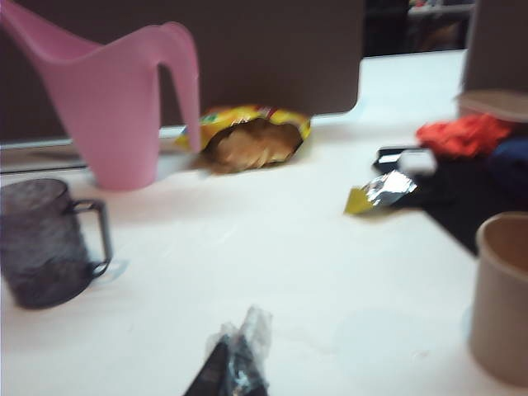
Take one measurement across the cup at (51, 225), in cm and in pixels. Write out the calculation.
True span: about 11.9 cm
Endpoints: (45, 177), (63, 303)
Span in pixels = sqrt((63 - 45)^2 + (303 - 177)^2) = 127 px
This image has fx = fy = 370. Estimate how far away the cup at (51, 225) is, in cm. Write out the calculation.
Depth = focal length * true span / span in pixels = 370 * 11.9 / 127 = 34.7 cm
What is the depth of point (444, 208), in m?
0.44
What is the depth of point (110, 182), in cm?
54.2
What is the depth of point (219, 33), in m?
0.64
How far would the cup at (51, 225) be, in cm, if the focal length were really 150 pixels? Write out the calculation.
Depth = focal length * true span / span in pixels = 150 * 11.9 / 127 = 14.1 cm
